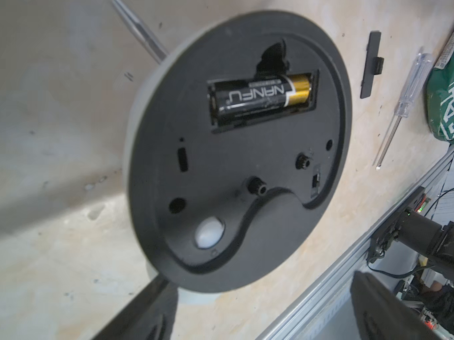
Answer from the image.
> To centre the screwdriver at (410, 94), which direction would be counterproductive to pan, left or right? Return JSON.
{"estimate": "left"}
> A time-of-flight sensor at the camera times light round trips. Which gives the shorter round trip: the screwdriver at (410, 94) or the battery at (260, 99)? Return JSON.
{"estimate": "the battery"}
> If they were matching objects, which would take up more pixels in this wrist-camera shot, the battery at (260, 99) or the screwdriver at (410, 94)? Return JSON.
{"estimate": "the battery"}
> Would the screwdriver at (410, 94) be on the left or right hand side of a person looking over the camera's shoulder? Return JSON.
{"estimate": "right"}
